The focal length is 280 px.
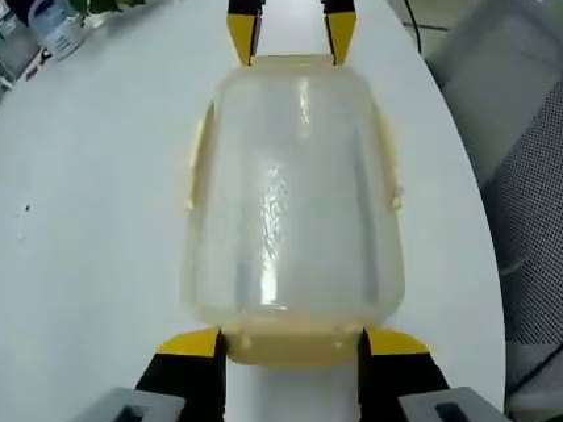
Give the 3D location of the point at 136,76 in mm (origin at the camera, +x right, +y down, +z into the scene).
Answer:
(-242, -213, 371)

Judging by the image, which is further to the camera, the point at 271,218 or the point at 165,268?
the point at 165,268

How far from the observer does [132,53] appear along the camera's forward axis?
41.7cm

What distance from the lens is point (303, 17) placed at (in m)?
0.377

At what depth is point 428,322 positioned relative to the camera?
0.183m

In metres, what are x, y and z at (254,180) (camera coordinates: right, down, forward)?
(-0.018, -0.020, 0.185)

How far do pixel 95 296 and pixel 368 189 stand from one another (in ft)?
0.903

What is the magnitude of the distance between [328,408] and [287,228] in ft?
0.461

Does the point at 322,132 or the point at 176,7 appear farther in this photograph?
the point at 176,7

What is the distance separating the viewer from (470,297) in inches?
7.22

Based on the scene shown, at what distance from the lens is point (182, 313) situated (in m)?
0.214

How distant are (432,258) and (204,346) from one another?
188 mm

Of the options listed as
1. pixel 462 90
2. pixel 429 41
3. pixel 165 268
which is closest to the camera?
pixel 165 268

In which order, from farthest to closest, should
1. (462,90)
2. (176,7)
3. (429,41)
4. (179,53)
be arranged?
(429,41) > (176,7) > (179,53) > (462,90)

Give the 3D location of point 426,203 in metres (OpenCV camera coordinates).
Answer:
(0.128, -0.006, 0.223)

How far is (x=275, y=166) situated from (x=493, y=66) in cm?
27.4

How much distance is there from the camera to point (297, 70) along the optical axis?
0.616 feet

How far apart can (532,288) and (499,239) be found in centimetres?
6.6

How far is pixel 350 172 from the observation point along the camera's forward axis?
18.3 cm

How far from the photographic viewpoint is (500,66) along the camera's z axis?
0.204m

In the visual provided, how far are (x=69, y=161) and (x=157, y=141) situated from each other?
0.171m

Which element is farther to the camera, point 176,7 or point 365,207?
point 176,7

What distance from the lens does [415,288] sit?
19.6cm
